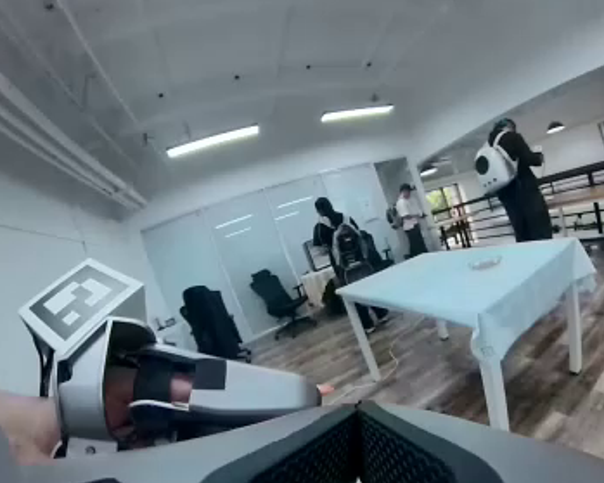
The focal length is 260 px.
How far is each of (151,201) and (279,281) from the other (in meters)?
2.516

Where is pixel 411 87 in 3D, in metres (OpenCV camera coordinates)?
(1.928, -3.026, 4.421)

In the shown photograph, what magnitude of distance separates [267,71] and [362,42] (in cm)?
135.4

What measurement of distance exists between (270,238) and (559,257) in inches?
157.58

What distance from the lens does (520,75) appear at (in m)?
2.641

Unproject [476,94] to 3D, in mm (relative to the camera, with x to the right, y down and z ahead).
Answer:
(2771, -2608, 3531)

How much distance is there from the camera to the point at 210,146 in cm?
452.2

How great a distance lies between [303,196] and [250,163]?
107.5 centimetres

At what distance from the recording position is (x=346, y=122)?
4766 mm

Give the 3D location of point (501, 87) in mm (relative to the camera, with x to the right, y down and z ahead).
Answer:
(2877, -2518, 3035)

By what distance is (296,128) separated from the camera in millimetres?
4676

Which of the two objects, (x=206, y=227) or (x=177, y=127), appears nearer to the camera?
(x=177, y=127)

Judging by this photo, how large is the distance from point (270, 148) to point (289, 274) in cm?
220.5

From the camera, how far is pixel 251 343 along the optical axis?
443.2cm

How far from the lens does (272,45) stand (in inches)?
114.70

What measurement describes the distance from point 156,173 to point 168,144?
0.756 m

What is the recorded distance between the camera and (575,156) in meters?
2.959

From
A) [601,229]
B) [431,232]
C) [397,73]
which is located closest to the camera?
[601,229]

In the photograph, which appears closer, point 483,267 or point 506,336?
point 506,336

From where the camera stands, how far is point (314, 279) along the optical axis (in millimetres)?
4149

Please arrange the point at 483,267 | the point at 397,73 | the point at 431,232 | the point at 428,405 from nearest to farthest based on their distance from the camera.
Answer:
1. the point at 483,267
2. the point at 428,405
3. the point at 397,73
4. the point at 431,232

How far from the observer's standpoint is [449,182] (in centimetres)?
520.9

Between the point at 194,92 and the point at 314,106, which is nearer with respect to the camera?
the point at 194,92
